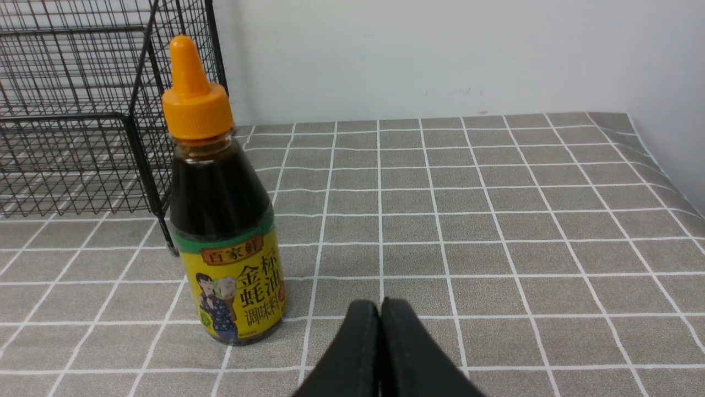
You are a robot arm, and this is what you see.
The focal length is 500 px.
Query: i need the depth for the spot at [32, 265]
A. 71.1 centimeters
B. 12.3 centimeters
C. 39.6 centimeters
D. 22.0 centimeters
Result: C. 39.6 centimeters
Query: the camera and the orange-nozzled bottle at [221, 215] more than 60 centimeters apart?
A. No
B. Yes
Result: A. No
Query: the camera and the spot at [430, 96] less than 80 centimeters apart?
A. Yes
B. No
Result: A. Yes
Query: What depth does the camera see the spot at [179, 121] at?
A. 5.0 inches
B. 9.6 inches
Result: B. 9.6 inches
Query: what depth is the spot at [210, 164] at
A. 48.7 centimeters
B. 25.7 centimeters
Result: B. 25.7 centimeters
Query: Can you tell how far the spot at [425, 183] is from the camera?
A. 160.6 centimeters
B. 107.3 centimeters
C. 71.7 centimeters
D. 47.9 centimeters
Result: D. 47.9 centimeters
